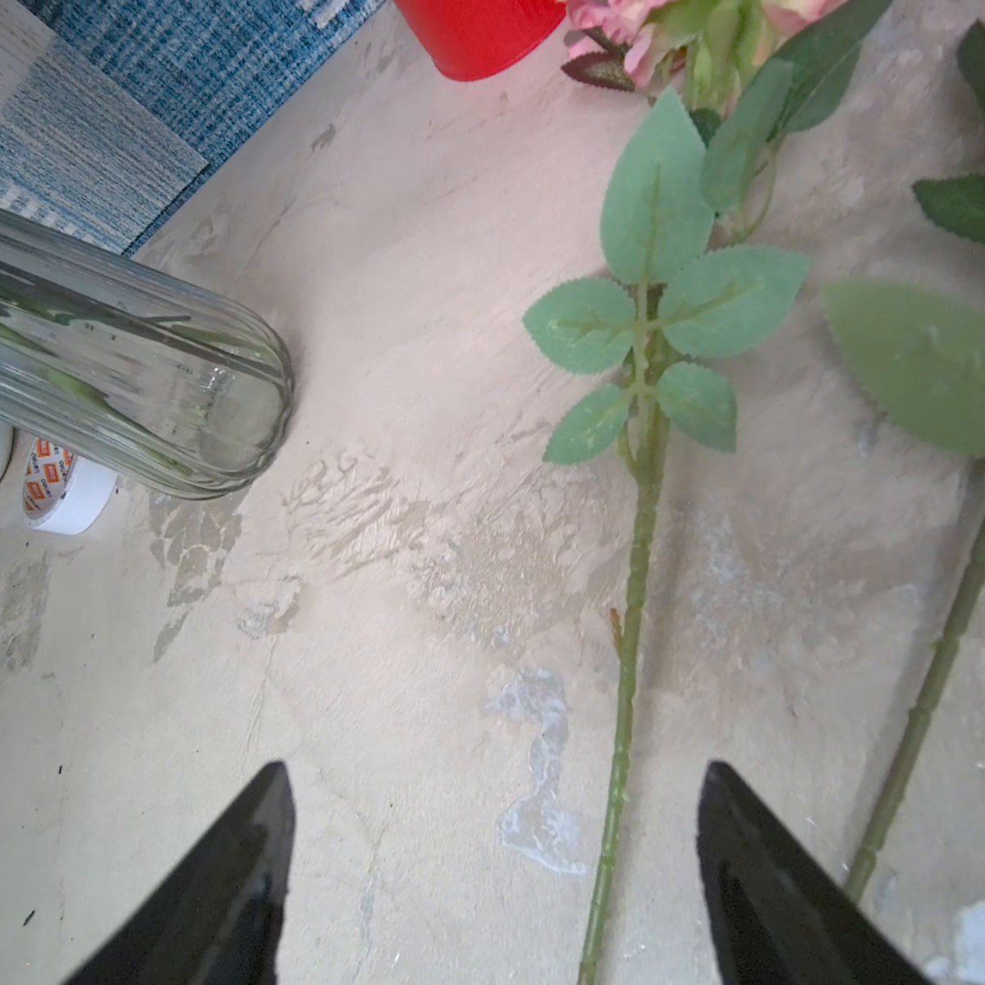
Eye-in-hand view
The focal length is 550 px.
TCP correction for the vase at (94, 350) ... 18.9 centimetres to the left, 2.9 centimetres up
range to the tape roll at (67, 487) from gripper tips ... 42.0 centimetres
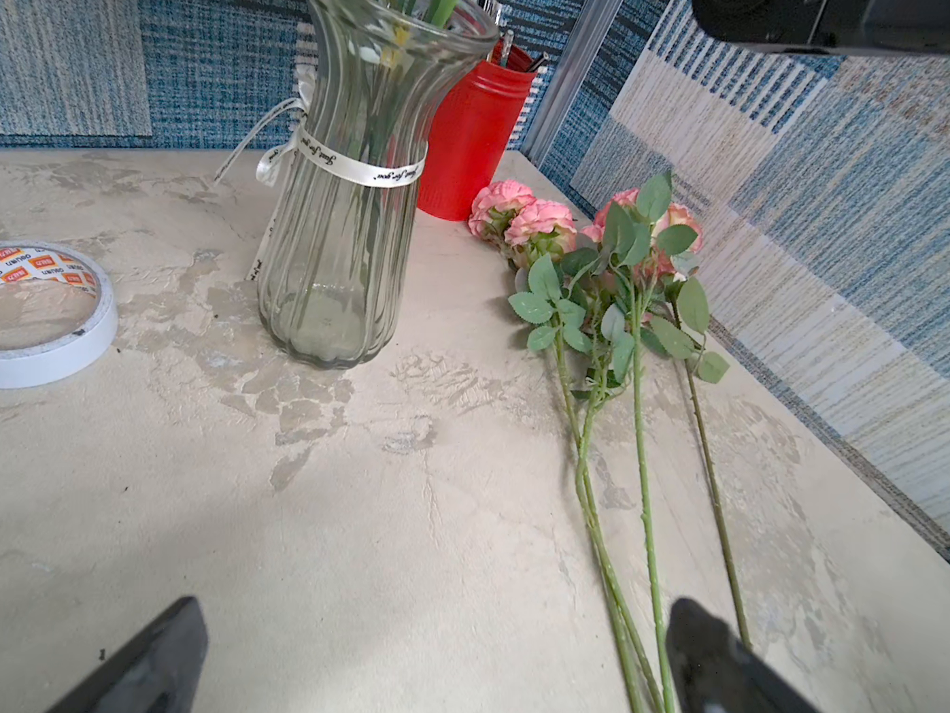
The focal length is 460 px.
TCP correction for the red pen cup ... 4.1 centimetres to the right, 9.5 centimetres up
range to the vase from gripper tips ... 22.1 centimetres
